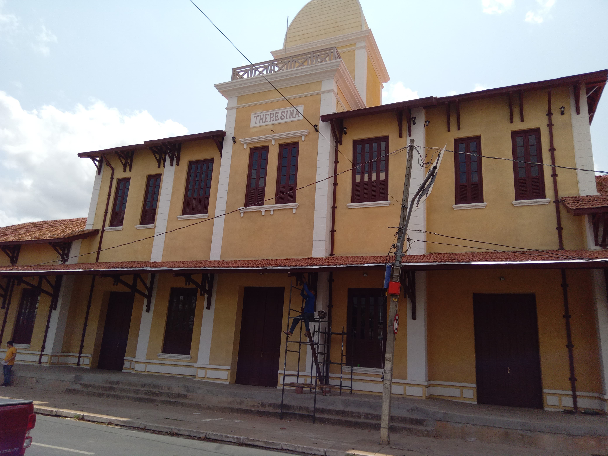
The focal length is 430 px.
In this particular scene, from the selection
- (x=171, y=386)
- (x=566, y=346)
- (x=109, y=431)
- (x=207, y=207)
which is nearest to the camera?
(x=109, y=431)

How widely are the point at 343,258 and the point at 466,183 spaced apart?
4110mm

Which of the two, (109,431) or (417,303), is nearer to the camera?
(109,431)

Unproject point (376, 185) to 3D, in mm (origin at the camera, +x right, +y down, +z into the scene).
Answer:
(2198, -1279, 13109)

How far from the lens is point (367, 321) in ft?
40.6

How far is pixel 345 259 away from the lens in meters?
11.8

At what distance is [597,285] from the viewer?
9.99m

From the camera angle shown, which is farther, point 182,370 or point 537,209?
point 182,370

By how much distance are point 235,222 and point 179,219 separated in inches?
96.8

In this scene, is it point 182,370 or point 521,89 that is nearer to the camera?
point 521,89

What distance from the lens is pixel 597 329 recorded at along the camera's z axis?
32.7 feet

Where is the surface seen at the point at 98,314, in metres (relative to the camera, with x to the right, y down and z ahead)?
(-7.81, 3.27, 16.48)

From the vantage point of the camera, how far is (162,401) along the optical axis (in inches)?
473

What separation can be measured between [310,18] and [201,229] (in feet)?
35.7

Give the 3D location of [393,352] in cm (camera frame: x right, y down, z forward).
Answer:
(176, 245, 853)

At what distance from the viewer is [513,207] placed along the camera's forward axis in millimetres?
11570

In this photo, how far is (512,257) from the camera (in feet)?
32.3

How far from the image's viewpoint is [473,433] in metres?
8.78

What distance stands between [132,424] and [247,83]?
36.9 feet

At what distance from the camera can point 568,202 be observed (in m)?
10.6

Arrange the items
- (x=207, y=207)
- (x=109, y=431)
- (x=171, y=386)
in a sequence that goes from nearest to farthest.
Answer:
(x=109, y=431)
(x=171, y=386)
(x=207, y=207)

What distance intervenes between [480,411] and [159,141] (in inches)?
534

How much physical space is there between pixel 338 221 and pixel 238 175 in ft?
13.3
